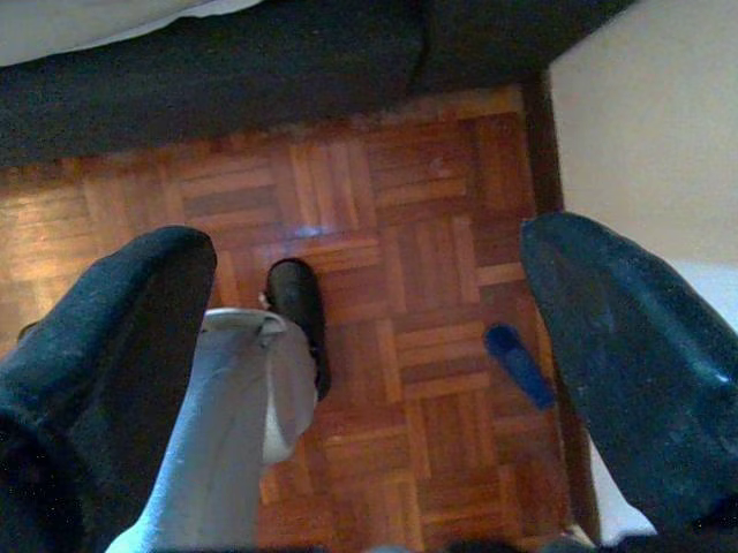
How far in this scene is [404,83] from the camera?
0.544 metres

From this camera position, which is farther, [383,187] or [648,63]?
[383,187]

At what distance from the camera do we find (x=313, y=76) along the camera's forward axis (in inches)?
17.30

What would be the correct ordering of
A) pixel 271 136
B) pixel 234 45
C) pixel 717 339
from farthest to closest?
pixel 271 136 → pixel 234 45 → pixel 717 339

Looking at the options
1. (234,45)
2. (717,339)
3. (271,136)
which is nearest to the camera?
(717,339)

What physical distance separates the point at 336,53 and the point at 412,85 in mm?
183

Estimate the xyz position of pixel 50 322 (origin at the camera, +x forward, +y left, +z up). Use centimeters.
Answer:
(6.2, 4.3, -0.7)

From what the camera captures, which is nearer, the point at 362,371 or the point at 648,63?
the point at 648,63

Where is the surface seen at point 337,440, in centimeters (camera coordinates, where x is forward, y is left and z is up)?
(70.0, 4.7, -25.9)

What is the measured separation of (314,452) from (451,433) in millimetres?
210

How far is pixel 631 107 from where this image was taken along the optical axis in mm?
453

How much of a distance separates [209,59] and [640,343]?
414mm

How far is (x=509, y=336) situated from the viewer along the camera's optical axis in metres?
0.682

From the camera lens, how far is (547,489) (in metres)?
0.725

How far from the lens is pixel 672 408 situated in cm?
6.1

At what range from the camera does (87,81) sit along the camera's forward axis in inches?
15.51

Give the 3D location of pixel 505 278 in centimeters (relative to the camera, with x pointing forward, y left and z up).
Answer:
(68.2, -20.1, -1.4)

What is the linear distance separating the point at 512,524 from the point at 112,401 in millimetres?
819

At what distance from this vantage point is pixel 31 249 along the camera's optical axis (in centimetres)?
64.8

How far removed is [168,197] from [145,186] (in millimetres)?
34

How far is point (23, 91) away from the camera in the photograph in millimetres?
397

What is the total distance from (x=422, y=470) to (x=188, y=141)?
59.0 cm

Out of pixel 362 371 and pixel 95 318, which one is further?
pixel 362 371
